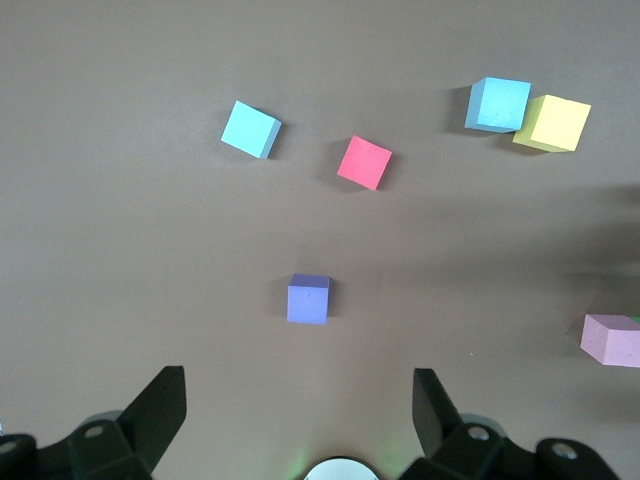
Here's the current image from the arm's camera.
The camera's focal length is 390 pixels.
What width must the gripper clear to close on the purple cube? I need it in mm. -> 62 mm
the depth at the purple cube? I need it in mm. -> 589 mm
